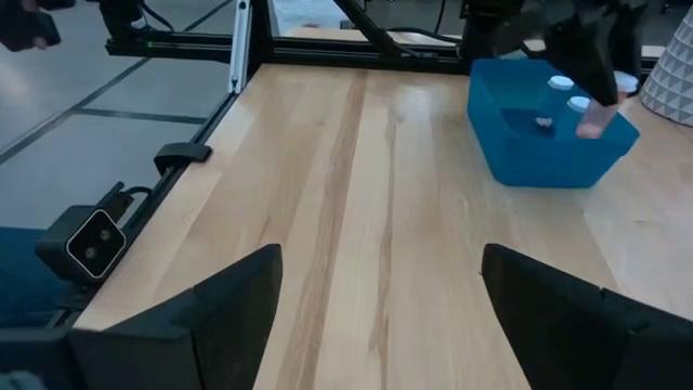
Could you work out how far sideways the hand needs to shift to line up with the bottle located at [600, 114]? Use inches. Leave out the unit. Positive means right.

9.3

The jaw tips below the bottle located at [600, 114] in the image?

yes

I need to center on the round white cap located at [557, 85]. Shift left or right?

right

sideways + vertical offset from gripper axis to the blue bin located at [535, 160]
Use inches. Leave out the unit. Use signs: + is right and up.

6.8, -1.2

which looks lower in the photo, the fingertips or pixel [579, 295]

pixel [579, 295]

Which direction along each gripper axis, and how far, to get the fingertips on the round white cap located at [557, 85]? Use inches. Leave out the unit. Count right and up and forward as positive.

9.3, 1.4, 13.3

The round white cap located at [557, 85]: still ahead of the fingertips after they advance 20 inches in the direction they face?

no

